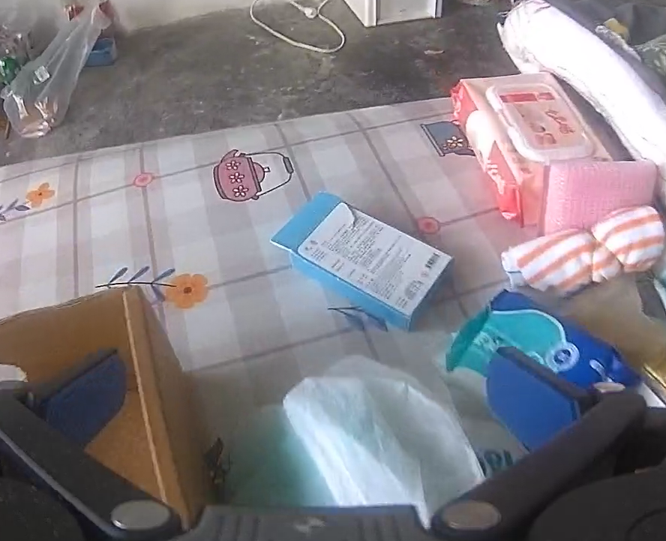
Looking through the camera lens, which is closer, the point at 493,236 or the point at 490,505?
the point at 490,505

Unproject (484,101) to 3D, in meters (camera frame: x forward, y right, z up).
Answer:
(0.504, 0.146, 0.158)

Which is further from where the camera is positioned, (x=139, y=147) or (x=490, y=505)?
(x=139, y=147)

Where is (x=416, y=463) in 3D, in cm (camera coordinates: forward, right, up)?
(25.0, 3.9, -9.0)

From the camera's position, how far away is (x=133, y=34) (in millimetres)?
1625

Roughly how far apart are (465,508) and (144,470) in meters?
0.34

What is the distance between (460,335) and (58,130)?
1314 millimetres

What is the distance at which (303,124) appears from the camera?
0.57 m

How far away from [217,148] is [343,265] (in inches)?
8.11

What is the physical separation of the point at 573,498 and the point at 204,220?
0.46 m

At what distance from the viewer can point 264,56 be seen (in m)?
1.50

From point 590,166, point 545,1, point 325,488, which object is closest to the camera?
point 325,488

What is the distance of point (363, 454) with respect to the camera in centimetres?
25.6

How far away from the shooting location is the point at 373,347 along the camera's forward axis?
413mm

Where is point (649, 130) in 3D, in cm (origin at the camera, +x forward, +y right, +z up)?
(43.2, 28.3, 11.8)

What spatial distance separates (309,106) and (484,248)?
0.98 m

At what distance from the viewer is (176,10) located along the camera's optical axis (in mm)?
1623

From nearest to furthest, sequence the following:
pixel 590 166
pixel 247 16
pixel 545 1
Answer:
pixel 590 166 < pixel 545 1 < pixel 247 16

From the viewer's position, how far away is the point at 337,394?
284 millimetres

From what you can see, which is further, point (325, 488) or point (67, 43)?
point (67, 43)

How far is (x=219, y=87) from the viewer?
141.2cm

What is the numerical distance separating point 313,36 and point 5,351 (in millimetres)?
1461

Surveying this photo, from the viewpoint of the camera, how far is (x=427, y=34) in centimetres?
155.4
